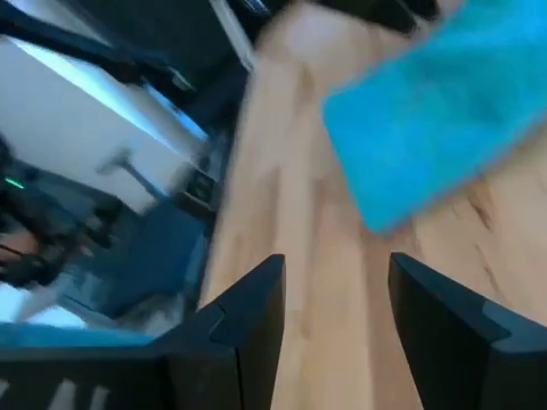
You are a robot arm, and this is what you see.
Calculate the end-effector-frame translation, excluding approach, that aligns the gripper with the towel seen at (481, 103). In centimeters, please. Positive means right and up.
9.9, 3.5
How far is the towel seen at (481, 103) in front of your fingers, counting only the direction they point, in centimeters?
14.2
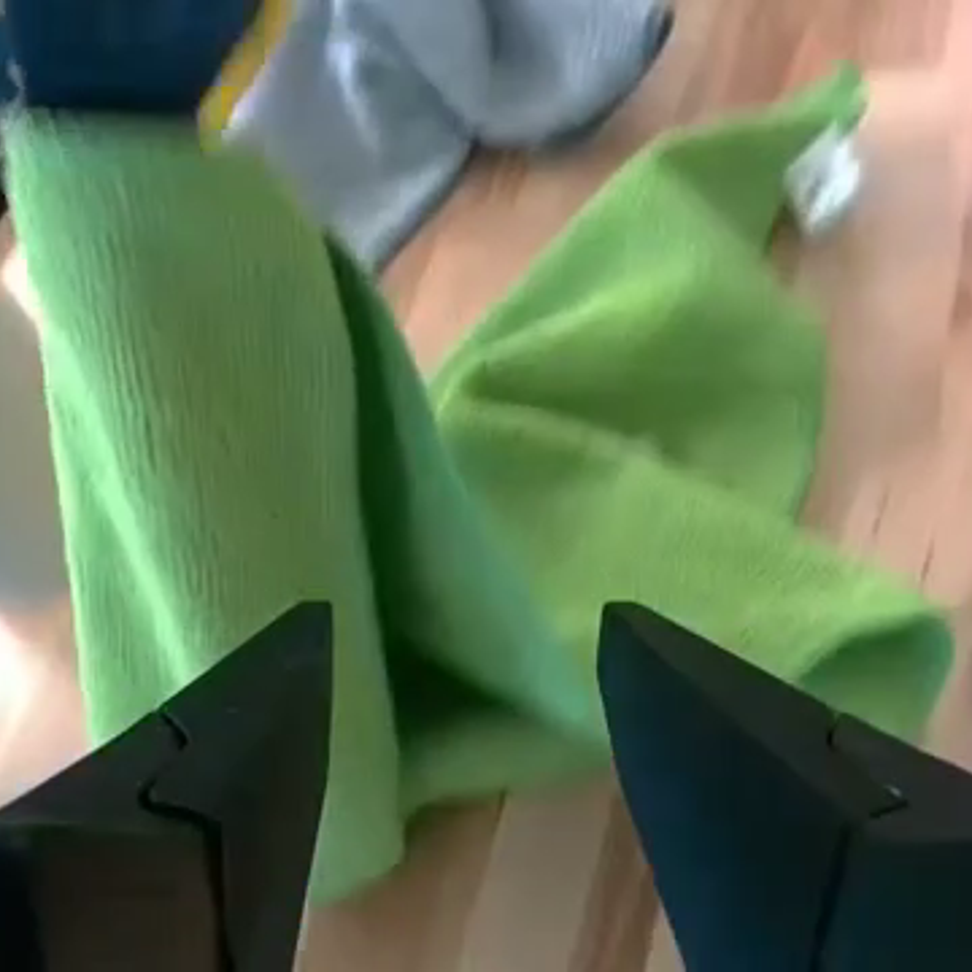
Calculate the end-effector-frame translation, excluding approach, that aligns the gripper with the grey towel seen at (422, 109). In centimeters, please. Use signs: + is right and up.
-0.2, 8.2
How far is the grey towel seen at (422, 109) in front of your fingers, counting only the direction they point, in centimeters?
29.4
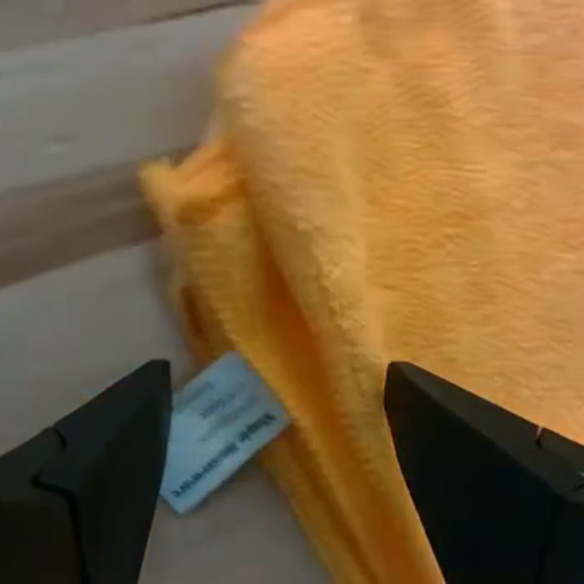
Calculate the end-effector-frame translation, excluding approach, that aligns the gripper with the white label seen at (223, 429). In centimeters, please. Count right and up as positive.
-1.3, -0.7
